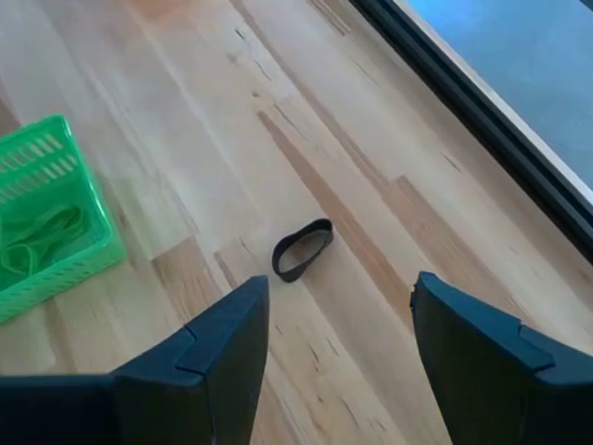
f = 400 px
**Question:** Are the jaws located left of the green basket at x=24, y=174 in this frame?
**Answer:** no

**Question:** If the camera-carrying gripper advances 99 mm, do the fingertips travel past the point even with the green basket at x=24, y=174?
**Answer:** no

